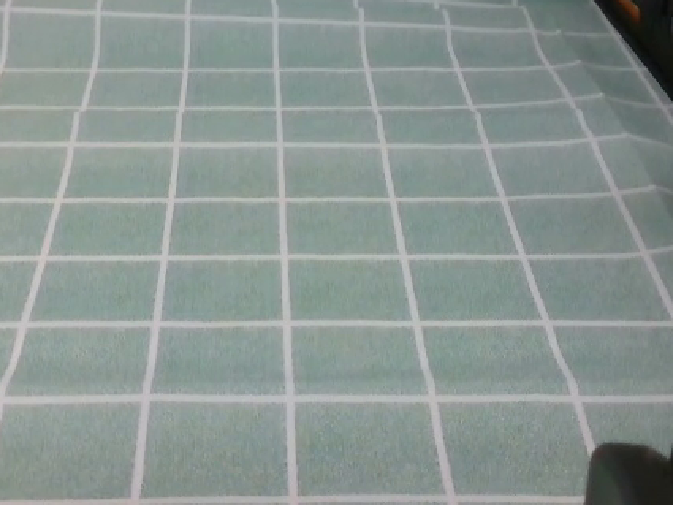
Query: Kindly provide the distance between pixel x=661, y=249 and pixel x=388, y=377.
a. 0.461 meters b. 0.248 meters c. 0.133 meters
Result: c. 0.133 meters
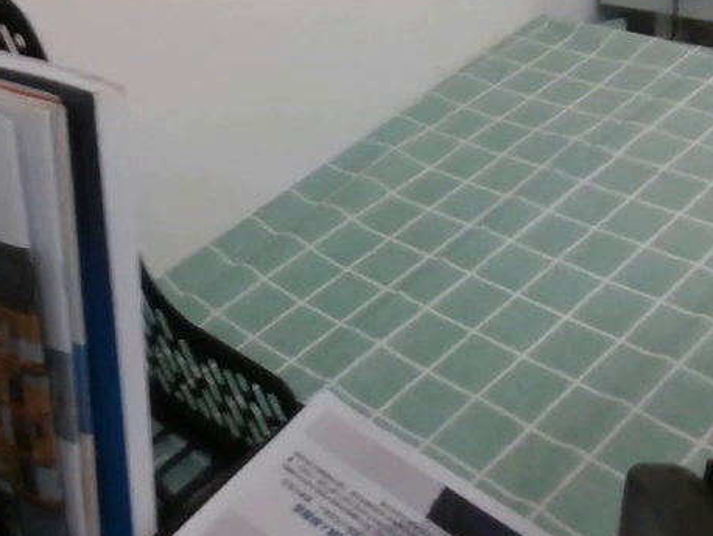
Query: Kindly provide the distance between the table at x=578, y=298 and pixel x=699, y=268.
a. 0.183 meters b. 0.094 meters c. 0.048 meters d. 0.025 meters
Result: b. 0.094 meters
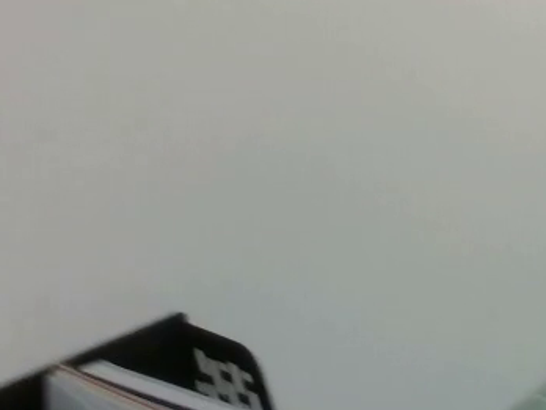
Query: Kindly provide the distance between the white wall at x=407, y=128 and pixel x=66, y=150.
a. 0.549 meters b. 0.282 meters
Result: b. 0.282 meters
